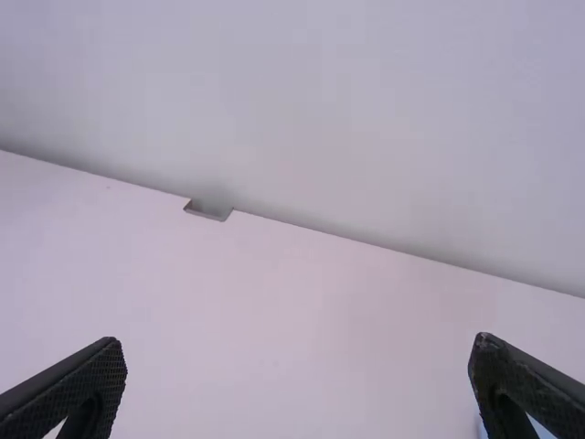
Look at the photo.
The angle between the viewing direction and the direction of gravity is 52 deg.
